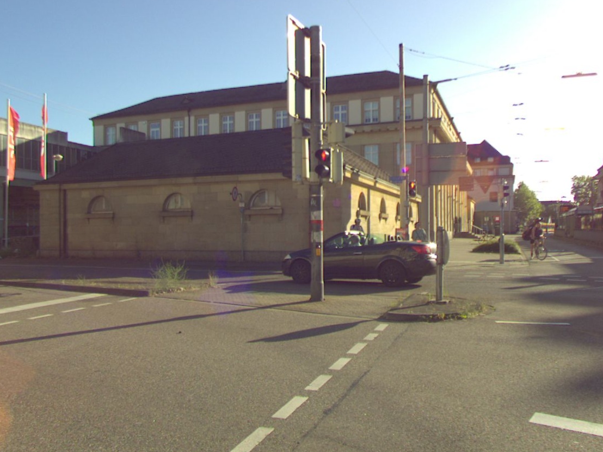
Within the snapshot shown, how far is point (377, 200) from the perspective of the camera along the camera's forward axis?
27.3 metres

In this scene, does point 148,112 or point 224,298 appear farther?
point 148,112

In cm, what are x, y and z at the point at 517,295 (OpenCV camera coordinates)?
(413, 130, 1059)

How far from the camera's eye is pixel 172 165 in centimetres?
2472

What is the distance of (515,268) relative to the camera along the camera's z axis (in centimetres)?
1924

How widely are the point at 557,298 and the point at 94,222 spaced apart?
2106cm

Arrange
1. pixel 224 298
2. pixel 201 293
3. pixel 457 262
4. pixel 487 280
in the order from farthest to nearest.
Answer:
pixel 487 280
pixel 457 262
pixel 201 293
pixel 224 298

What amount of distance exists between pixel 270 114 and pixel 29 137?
21.3 metres

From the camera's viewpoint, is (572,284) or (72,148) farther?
(72,148)

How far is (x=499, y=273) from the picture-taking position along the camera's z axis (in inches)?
653

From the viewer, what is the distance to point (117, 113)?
59.3m

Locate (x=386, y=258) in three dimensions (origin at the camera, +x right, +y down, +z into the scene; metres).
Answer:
(2.01, 0.75, 13.04)

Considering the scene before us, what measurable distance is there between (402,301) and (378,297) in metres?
1.23

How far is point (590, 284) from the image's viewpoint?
12.8 meters

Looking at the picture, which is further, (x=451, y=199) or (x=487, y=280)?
(x=451, y=199)

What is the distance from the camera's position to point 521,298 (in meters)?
10.1

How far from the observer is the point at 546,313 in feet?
27.0

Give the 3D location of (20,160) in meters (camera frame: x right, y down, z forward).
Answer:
(-23.75, -5.37, 45.15)

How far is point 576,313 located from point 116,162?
75.2 ft

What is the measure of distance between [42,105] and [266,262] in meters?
17.7

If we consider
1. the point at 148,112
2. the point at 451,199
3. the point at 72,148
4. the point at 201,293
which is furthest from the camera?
the point at 451,199

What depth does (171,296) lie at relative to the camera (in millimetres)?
10947

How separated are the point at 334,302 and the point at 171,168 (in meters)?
16.6
